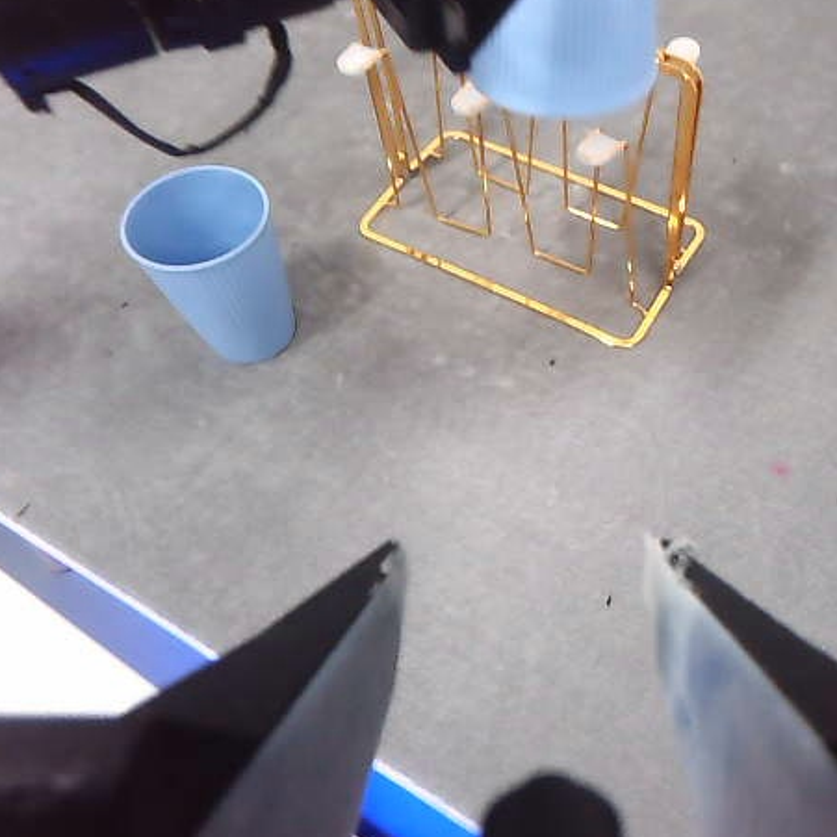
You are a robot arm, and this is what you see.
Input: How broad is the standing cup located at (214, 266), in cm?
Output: 8.0 cm
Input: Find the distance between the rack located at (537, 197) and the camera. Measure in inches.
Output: 24.6 in
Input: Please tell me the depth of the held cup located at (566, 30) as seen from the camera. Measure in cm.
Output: 29.7 cm
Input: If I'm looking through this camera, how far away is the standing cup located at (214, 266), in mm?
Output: 457 mm
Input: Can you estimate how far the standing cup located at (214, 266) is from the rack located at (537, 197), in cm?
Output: 25.5 cm
